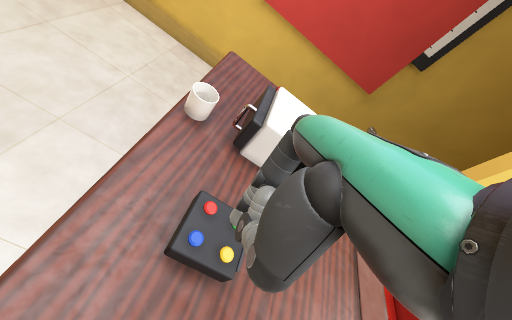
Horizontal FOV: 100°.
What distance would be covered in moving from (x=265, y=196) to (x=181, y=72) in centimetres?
214.2

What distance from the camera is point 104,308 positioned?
0.388 metres

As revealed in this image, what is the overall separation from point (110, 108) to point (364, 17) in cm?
202.7

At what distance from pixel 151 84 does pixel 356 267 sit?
6.001 feet

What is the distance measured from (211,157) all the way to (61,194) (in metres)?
0.914

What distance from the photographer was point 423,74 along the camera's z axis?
1940 mm

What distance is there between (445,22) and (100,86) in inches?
100.74

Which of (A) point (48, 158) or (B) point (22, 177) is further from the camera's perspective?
(A) point (48, 158)

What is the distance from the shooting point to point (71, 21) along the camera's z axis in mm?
1624

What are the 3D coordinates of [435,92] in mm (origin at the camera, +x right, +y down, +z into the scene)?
(1671, -628, 2014)

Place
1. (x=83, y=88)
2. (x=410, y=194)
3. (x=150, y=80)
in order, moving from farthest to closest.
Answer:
(x=150, y=80), (x=83, y=88), (x=410, y=194)

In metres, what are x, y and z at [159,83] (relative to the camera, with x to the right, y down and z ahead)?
(-0.797, -0.632, 1.788)

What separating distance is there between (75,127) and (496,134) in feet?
11.575

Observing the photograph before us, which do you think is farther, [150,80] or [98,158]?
[150,80]

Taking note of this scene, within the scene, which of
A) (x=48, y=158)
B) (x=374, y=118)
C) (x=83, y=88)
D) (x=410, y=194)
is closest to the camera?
(x=410, y=194)

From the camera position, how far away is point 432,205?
0.062 metres

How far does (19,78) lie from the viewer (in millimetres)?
1230

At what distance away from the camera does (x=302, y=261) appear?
103 millimetres

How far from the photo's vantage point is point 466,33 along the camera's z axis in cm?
165.6

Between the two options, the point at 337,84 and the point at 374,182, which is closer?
the point at 374,182

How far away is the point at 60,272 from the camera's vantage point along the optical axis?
381mm

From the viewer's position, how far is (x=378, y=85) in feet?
6.740

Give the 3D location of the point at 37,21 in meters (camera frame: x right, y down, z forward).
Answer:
(-1.486, -0.942, 1.472)
